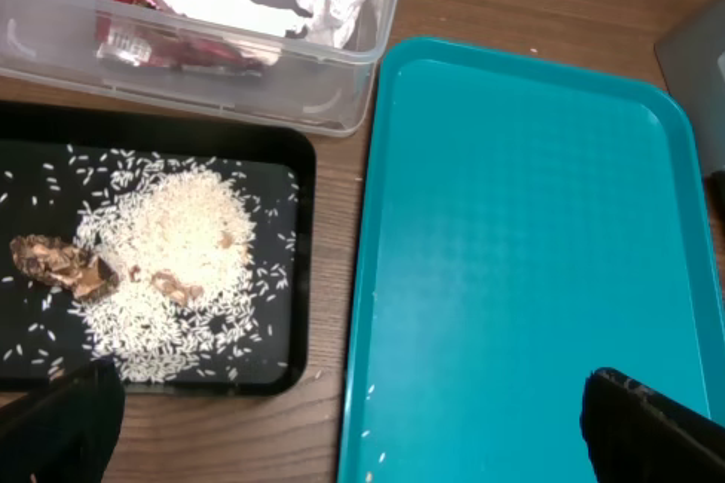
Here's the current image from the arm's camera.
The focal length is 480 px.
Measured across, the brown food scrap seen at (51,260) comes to 27 millimeters.
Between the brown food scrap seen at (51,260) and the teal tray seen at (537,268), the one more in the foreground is the brown food scrap.
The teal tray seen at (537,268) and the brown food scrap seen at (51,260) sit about 349 millimeters from each other.
